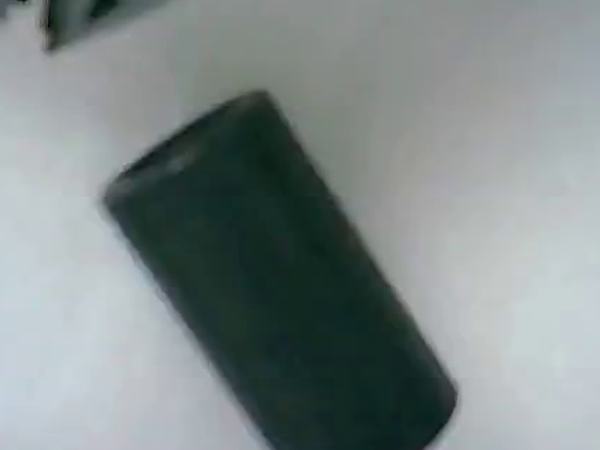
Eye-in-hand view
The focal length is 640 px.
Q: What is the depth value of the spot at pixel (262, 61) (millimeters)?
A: 68 mm
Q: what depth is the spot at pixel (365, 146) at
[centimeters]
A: 7.1 cm
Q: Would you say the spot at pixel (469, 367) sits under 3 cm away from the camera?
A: no
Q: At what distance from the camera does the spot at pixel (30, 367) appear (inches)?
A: 2.8 in
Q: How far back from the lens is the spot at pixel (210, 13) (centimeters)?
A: 6.6 cm
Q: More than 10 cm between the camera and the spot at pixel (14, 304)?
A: no
